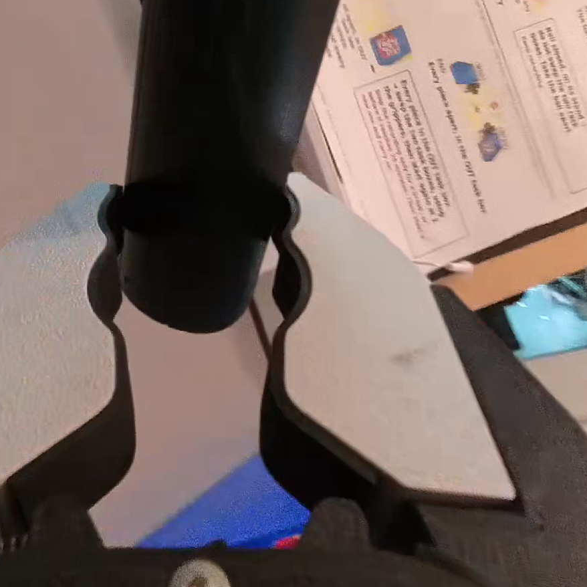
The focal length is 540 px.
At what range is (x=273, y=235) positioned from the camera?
127 mm

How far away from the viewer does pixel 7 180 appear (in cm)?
20.8

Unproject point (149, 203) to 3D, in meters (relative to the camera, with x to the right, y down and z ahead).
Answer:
(-0.032, -0.020, 0.111)

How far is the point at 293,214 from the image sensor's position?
0.370 feet

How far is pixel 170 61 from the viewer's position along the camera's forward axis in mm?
91

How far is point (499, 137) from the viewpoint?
409 mm

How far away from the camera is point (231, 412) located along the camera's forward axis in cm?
36.5

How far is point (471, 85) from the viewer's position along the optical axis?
0.398 metres

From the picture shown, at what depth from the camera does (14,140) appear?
8.57 inches

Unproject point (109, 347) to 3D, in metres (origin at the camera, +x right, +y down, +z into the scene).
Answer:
(-0.028, 0.008, 0.079)

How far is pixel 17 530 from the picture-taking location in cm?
6.5

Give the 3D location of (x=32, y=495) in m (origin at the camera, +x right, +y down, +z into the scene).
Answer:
(-0.032, 0.024, 0.064)
